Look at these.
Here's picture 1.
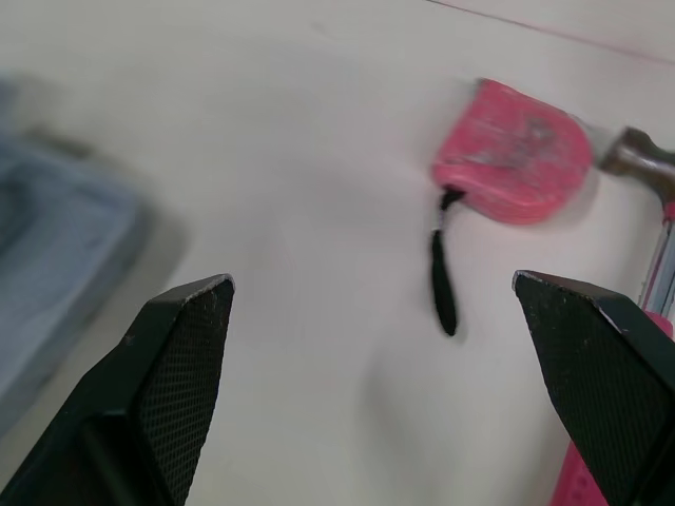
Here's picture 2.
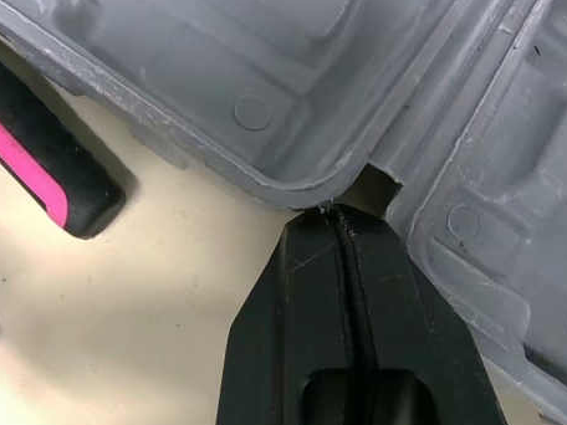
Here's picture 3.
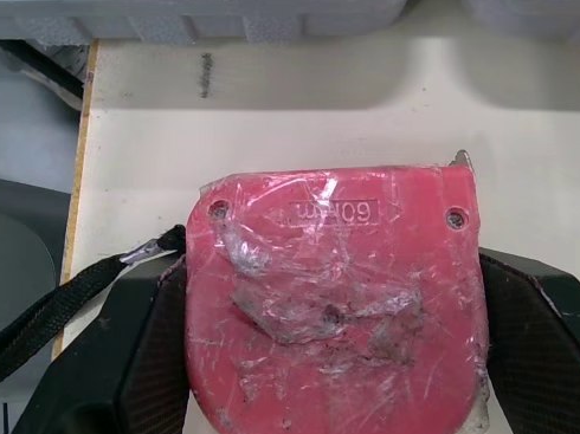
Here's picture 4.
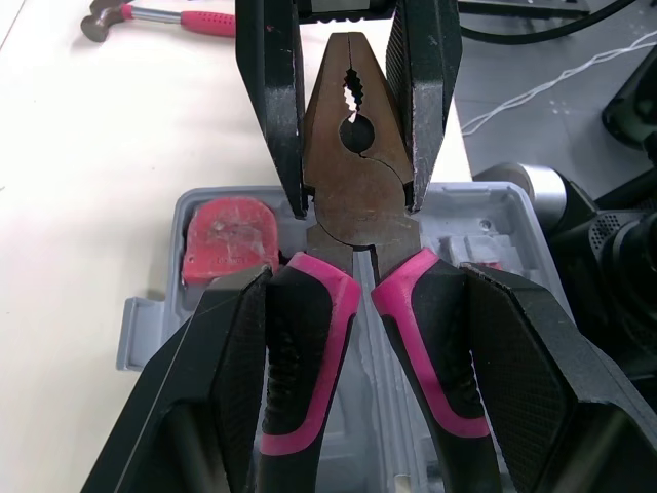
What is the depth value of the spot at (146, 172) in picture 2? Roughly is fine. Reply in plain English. Estimated at 99 mm.
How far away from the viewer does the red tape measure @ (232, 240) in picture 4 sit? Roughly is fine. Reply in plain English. Approximately 256 mm.
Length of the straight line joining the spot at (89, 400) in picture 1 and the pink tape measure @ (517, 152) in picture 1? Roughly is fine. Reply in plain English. Roughly 175 mm.
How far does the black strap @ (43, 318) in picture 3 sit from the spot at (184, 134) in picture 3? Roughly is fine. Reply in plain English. About 51 mm, straight-line.
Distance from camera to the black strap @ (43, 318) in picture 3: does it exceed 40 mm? yes
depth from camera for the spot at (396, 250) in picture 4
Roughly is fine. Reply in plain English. Approximately 91 mm.
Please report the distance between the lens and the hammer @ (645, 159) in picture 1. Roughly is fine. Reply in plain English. I'd say 173 mm.
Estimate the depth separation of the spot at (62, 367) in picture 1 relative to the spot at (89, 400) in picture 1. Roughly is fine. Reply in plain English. Depth difference is 96 mm.
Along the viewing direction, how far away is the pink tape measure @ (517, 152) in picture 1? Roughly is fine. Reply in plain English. Somewhere near 176 mm.
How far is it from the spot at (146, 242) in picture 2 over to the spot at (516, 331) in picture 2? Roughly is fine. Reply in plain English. About 75 mm, straight-line.
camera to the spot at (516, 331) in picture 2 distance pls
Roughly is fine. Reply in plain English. The depth is 94 mm.
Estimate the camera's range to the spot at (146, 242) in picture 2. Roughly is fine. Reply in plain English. Roughly 98 mm.
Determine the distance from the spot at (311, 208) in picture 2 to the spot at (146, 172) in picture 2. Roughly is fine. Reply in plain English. approx 35 mm
